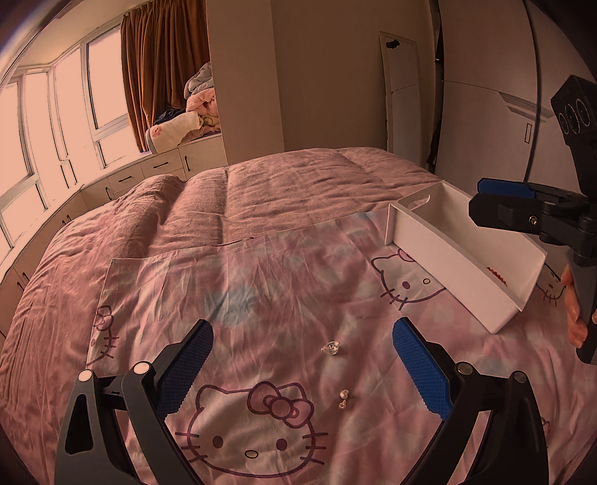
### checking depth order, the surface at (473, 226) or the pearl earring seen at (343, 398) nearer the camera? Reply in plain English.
Going with the pearl earring seen at (343, 398).

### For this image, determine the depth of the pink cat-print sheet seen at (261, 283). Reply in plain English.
Looks like 14.8 inches.

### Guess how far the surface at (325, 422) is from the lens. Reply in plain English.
It's about 8.7 inches away.

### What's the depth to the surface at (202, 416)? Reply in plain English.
I'd say 8.1 inches.

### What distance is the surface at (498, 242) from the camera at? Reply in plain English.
Maybe 13.2 inches.

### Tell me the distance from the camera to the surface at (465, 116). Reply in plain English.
47.0 inches.

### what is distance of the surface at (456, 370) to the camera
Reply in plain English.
Depth: 2.5 inches.

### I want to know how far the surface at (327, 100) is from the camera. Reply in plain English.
The camera is 50.9 inches from the surface at (327, 100).

